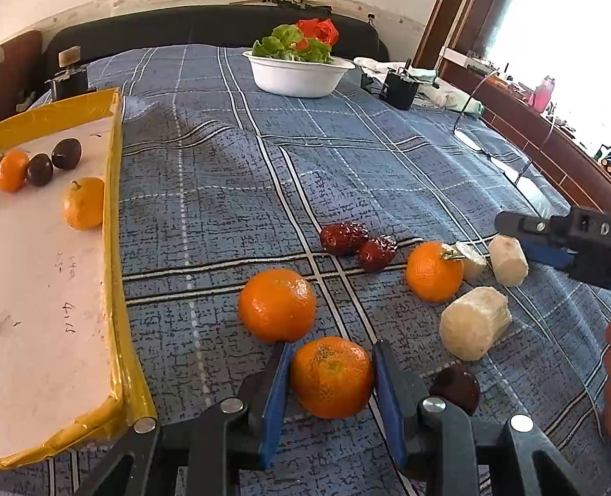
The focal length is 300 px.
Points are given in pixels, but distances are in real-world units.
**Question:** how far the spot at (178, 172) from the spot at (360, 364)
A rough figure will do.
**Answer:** approx. 19cm

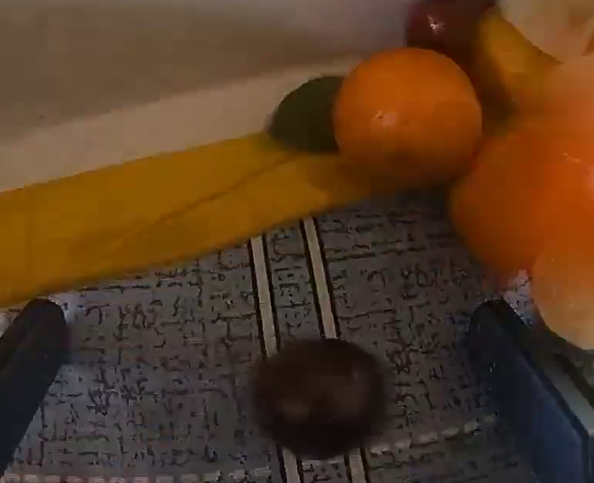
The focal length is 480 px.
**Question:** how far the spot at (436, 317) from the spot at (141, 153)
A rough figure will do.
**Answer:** approx. 9cm

